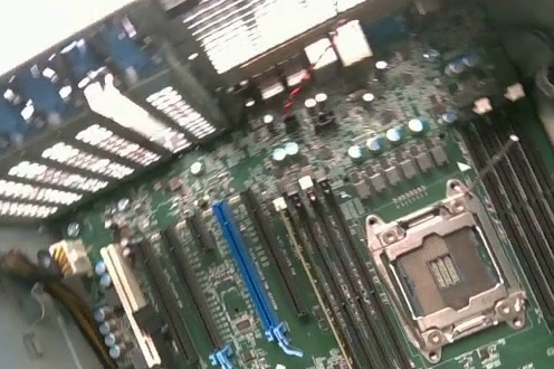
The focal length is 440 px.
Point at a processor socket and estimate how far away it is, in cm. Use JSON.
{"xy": [443, 266], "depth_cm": 28.0}
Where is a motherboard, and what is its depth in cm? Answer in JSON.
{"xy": [384, 239], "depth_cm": 27.9}
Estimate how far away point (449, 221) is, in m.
0.275
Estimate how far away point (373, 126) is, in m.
0.286
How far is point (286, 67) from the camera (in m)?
0.277
